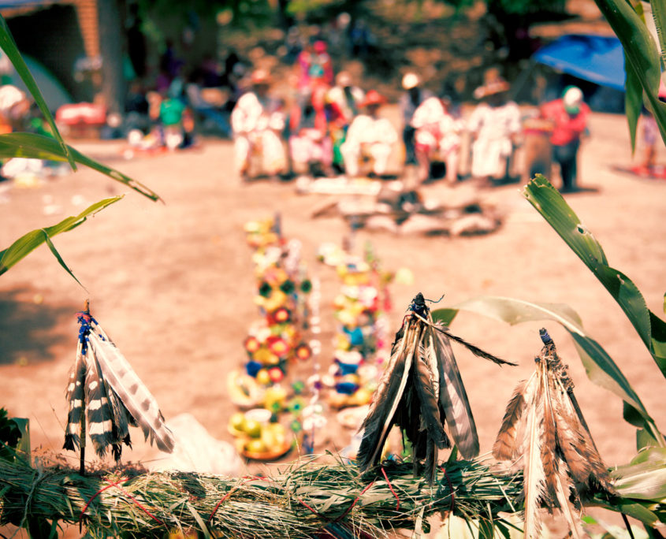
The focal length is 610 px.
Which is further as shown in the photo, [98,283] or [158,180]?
[158,180]

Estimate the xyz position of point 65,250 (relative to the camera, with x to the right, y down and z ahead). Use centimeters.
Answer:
(-315, -22, 718)

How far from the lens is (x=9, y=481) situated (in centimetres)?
182

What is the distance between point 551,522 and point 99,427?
224 cm

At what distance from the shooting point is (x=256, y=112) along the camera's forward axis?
1021 centimetres

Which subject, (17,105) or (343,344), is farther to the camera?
(17,105)

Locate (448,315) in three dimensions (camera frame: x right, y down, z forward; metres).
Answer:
(0.43, 0.17, 2.24)

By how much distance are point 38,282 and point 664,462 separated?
6.16 meters

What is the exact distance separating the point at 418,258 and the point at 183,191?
14.1ft

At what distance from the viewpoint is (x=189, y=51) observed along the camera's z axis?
18.8m

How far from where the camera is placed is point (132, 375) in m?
1.87

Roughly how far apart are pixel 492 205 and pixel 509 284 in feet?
7.71

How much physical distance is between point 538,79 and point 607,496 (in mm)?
14517

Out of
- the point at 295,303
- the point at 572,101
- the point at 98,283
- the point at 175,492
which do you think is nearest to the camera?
the point at 175,492

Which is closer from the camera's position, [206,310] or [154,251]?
[206,310]

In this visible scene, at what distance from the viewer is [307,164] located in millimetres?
11195

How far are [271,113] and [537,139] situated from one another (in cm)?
442

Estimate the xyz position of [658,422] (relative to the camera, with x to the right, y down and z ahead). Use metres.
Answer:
(2.25, 1.06, 4.22)

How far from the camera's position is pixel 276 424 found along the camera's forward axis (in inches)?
160

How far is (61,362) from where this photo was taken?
4918 millimetres

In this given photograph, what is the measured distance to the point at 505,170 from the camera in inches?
427

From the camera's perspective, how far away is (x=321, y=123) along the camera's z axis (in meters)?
10.6

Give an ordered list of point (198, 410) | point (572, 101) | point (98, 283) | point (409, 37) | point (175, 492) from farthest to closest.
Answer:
1. point (409, 37)
2. point (572, 101)
3. point (98, 283)
4. point (198, 410)
5. point (175, 492)
